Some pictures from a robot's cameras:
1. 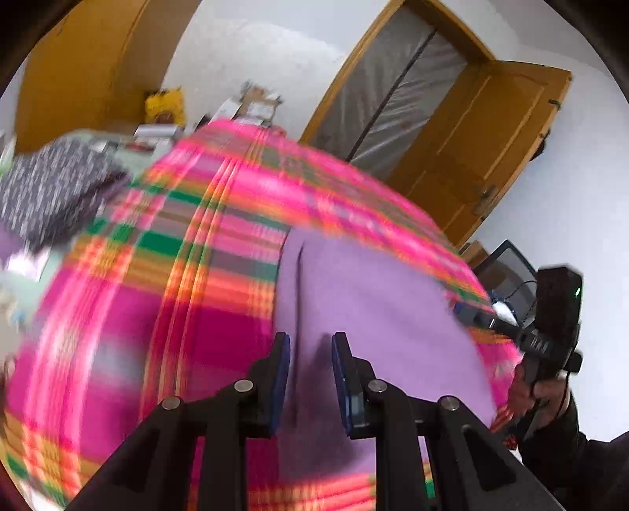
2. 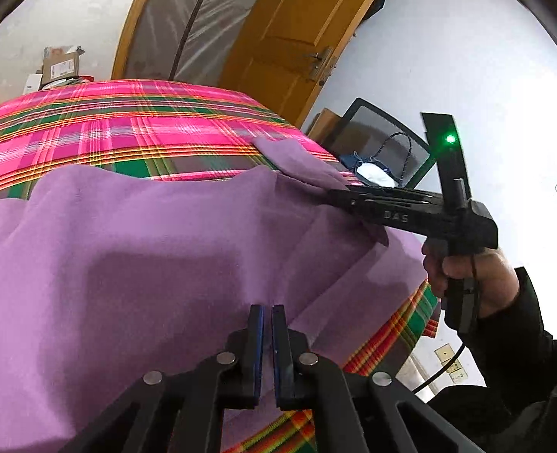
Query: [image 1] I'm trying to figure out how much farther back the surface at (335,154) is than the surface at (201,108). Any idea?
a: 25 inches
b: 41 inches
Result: a
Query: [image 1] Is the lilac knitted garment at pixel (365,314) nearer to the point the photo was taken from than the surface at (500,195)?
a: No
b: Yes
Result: b
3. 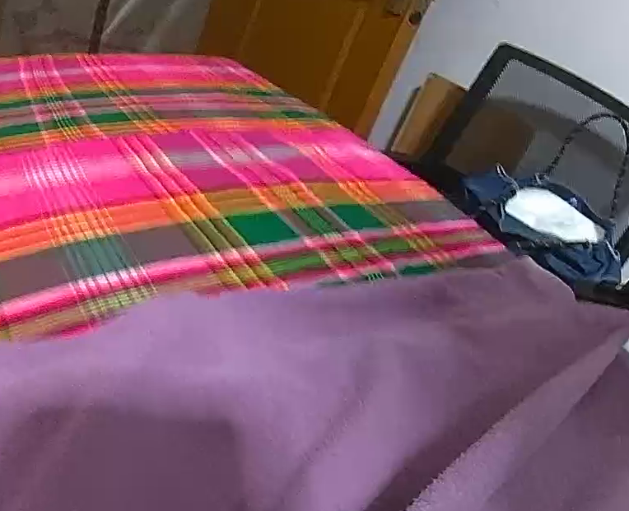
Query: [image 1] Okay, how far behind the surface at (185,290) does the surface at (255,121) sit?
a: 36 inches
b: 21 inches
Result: a
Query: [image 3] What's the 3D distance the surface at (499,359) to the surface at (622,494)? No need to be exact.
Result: 3 inches
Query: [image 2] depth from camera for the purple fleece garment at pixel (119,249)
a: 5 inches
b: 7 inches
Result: a
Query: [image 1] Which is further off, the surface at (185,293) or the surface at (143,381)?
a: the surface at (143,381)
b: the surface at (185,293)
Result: b
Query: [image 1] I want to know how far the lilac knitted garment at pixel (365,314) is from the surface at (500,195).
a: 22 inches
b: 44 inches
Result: b
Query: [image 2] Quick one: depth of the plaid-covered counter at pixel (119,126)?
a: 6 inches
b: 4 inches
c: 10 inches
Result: c
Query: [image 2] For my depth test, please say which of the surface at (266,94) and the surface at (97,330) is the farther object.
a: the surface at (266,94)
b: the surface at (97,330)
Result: a
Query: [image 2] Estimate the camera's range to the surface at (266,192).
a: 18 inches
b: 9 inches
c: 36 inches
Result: b
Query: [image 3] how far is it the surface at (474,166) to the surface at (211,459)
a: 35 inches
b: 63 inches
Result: a
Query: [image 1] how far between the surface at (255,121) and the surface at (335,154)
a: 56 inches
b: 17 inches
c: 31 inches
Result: c
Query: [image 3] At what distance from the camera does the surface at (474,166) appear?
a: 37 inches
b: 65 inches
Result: a
